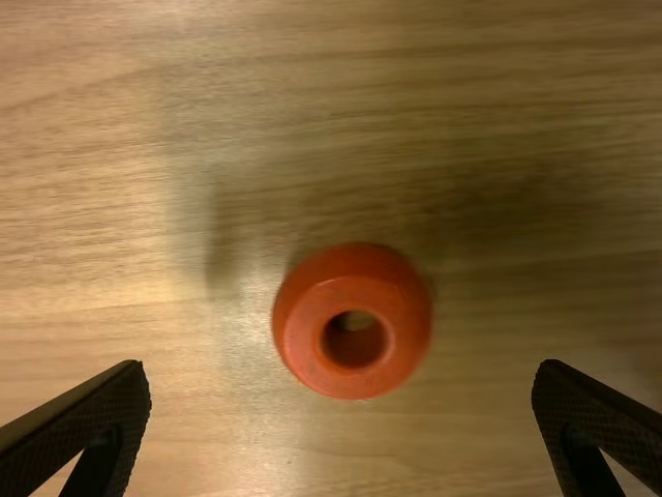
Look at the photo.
the spot at <326, 74> depth value (inches) = 3.9
the spot at <294, 284> or the spot at <82, 432> in front = spot at <82, 432>
the spot at <296, 268> range from camera (inches) = 4.5
true distance the spot at <326, 74> to the spot at <82, 432> (inches) = 3.5
point-to-point distance the spot at <121, 458>–the spot at <294, 284> (inches) = 2.1
range to the spot at <545, 88> (inches) = 4.0
the spot at <302, 158> distance to camera (inches) = 4.2
